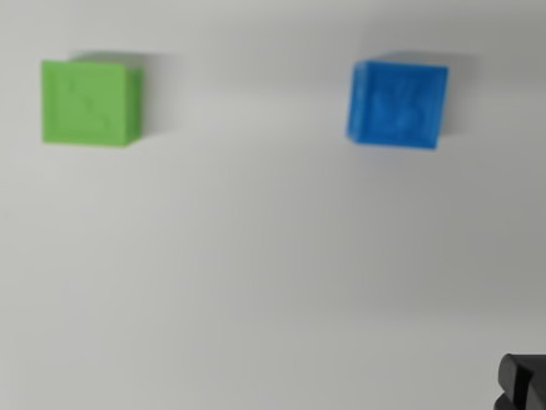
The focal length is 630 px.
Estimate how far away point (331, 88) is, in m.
0.466
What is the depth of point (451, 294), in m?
0.493
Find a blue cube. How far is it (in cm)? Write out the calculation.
Position in the image: (397, 98)
Edge pixels: (394, 144), (401, 64)
Span in pixels = sqrt((401 - 394)^2 + (144 - 64)^2) = 80 px
True span: about 5.2 cm
Depth = focal length * true span / span in pixels = 630 * 5.2 / 80 = 41.0 cm
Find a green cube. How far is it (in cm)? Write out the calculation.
Position in the image: (92, 98)
Edge pixels: (43, 102), (141, 105)
Span in pixels = sqrt((141 - 43)^2 + (105 - 102)^2) = 98 px
True span: about 6.7 cm
Depth = focal length * true span / span in pixels = 630 * 6.7 / 98 = 43.1 cm
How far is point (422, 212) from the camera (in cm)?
48.2
